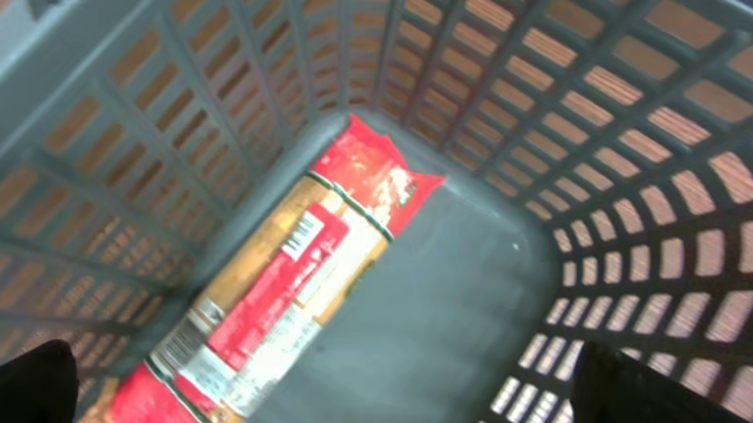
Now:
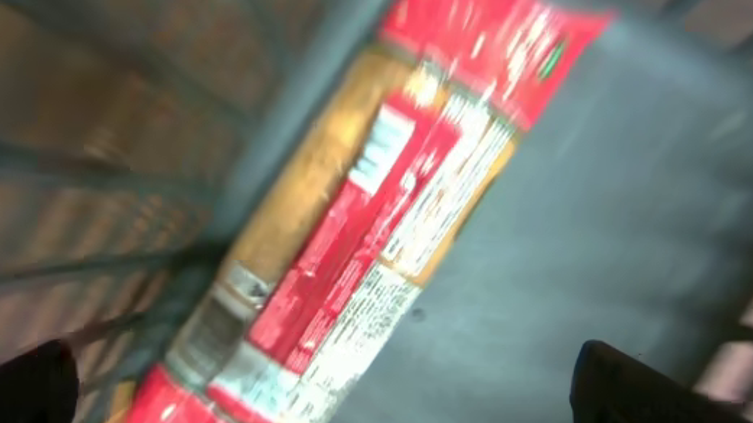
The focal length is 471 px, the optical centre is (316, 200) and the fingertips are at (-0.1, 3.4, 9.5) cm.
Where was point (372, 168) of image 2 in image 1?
[296, 245]
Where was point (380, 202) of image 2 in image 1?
[299, 265]
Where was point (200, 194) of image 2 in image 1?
[190, 251]
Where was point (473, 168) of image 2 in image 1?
[357, 252]
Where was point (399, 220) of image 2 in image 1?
[310, 277]
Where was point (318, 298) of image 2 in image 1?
[254, 320]
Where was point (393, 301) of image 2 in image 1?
[301, 331]
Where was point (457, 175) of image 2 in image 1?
[347, 255]
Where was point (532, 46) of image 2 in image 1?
[396, 186]
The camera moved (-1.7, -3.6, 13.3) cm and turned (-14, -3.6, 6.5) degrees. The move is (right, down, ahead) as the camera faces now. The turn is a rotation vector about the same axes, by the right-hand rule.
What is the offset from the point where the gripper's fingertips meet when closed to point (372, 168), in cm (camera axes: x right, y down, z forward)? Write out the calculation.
In image 1: (296, 245)
Lens distortion: small
With the camera's turn undone = (296, 245) rotated by (14, 3.6, -6.5) degrees = (324, 130)
Shift in x = 324 − 372 = -48 px
Pixels from centre = 324 − 316 = 8 px
Depth = (focal length × move right − pixels from centre × move ahead) / shift = (471 × (-1.7) − 8 × 13.3) / (-48) = (-800.7 − 106.4) / (-48) = -907.1 / (-48) = 18.9 cm
Right of the camera = (x − centre x) × depth / focal length = (372 − 316) × 18.9 / 471 = 2.2 cm
Down from the camera = (y − centre y) × depth / focal length = (168 − 200) × 18.9 / 471 = -1.3 cm
Offset = (right, down, depth) − fingertips = (2.2, -1.3, 18.9) − (-0.1, 3.4, 9.5) = (2.3, -4.7, 9.4) cm
Would closing now pinch that exact spot? no
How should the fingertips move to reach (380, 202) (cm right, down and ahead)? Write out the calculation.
In image 1: (299, 265)
Lens distortion: small
With the camera's turn undone = (299, 265) rotated by (14, 3.6, -6.5) degrees = (330, 149)
Shift in y = 149 − 202 = -53 px
Pixels from centre = 149 − 200 = -51 px
Depth = (focal length × move down − pixels from centre × move ahead) / shift = (471 × (-3.6) − (-51) × 13.3) / (-53) = (-1695.6 − (-678.3)) / (-53) = -1017.3 / (-53) = 19.2 cm
Right of the camera = (x − centre x) × depth / focal length = (380 − 316) × 19.2 / 471 = 2.6 cm
Down from the camera = (y − centre y) × depth / focal length = (202 − 200) × 19.2 / 471 = 0.1 cm
Offset = (right, down, depth) − fingertips = (2.6, 0.1, 19.2) − (-0.1, 3.4, 9.5) = (2.7, -3.3, 9.7) cm
Would closing now pinch that exact spot? no
